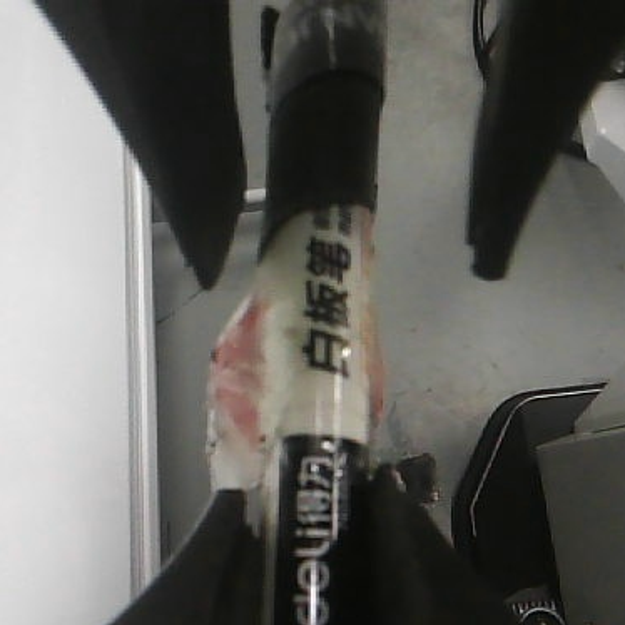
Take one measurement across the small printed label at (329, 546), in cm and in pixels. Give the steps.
Actual size ≈ 1.1 cm
Edges: (276, 545), (360, 548)
Size in the image = √((360 - 276)² + (548 - 545)²) = 84 px
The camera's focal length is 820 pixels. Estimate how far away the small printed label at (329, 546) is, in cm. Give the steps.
Depth = focal length · actual size / size in the image = 820 · 1.1 / 84 = 10.7 cm
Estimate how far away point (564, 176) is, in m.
1.193
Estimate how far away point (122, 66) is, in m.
0.098
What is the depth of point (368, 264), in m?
0.130
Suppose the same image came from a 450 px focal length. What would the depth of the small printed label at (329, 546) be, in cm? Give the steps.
Depth = focal length · actual size / size in the image = 450 · 1.1 / 84 = 5.9 cm
